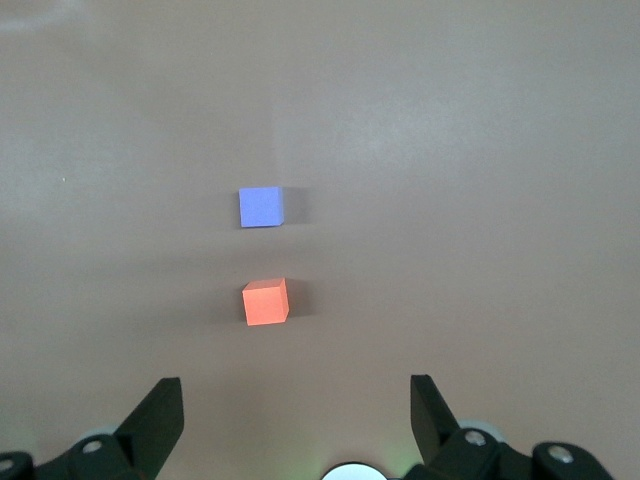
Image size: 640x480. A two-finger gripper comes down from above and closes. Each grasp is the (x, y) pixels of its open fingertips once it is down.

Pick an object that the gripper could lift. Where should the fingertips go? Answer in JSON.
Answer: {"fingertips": [[242, 305], [295, 305]]}

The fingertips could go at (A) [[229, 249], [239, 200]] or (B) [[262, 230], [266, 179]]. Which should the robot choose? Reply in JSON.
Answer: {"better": "B", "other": "finger_hits_object"}

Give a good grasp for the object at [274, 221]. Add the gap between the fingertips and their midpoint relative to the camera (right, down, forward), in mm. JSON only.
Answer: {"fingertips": [[238, 206], [290, 204]], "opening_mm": 85, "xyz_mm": [-95, -58, 631]}

